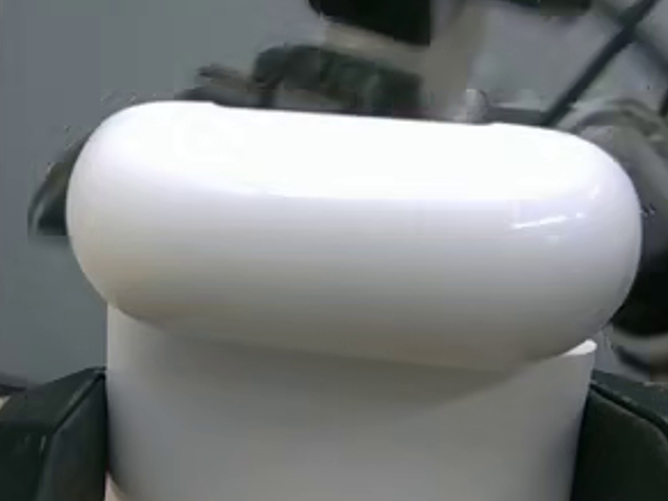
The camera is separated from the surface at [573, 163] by 8 centimeters.
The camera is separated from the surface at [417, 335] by 8 centimeters.
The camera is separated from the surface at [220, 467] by 9 centimeters.
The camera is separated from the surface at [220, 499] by 9 centimeters.
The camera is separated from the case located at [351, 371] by 9 centimeters.
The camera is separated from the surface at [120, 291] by 8 centimeters.
